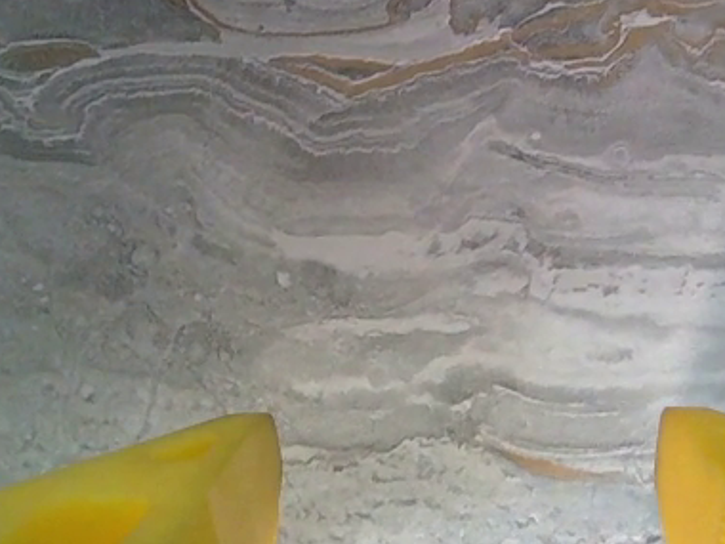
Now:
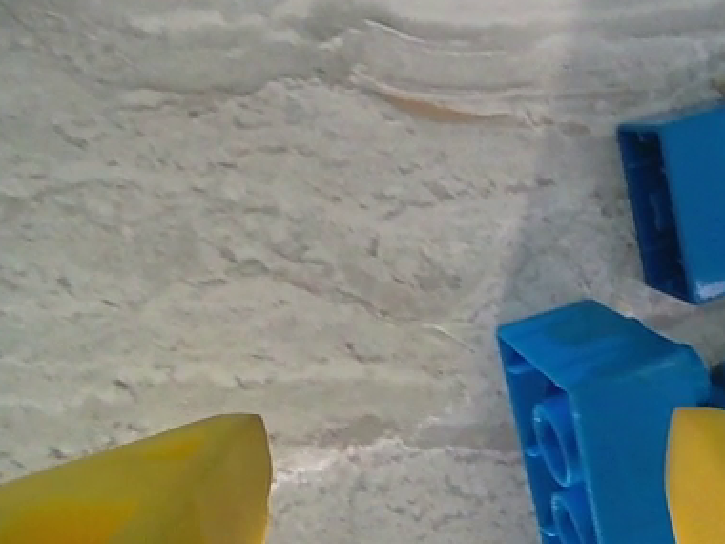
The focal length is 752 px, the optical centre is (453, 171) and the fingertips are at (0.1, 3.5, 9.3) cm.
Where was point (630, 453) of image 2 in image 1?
out of view
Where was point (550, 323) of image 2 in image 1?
out of view
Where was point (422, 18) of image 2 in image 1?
[544, 382]
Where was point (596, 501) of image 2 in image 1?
out of view
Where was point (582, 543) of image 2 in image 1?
out of view
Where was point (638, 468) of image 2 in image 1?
out of view
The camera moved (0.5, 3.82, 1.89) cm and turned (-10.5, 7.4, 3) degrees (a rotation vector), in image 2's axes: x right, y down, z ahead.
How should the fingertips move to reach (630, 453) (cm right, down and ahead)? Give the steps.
Match in image 1: out of view, so can't triangulate
Depth ~ 10.7 cm
Right of the camera = (x - centre x) * depth / focal length = (630 - 453) * 10.7 / 752 = 2.5 cm
Down from the camera = (y - centre y) * depth / focal length = (453 - 171) * 10.7 / 752 = 4.0 cm
From the fingertips = (right, down, depth) - fingertips = (2.5, 4.0, 10.7) - (0.1, 3.5, 9.3) = (2.4, 0.5, 1.4) cm
Is that point where the fingertips would close? maybe
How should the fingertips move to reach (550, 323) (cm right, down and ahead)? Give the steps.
Match in image 1: out of view, so can't triangulate
Depth ~ 12.9 cm
Right of the camera = (x - centre x) * depth / focal length = (550 - 453) * 12.9 / 752 = 1.7 cm
Down from the camera = (y - centre y) * depth / focal length = (323 - 171) * 12.9 / 752 = 2.6 cm
From the fingertips = (right, down, depth) - fingertips = (1.7, 2.6, 12.9) - (0.1, 3.5, 9.3) = (1.6, -0.9, 3.6) cm
Is that point where the fingertips would close? no
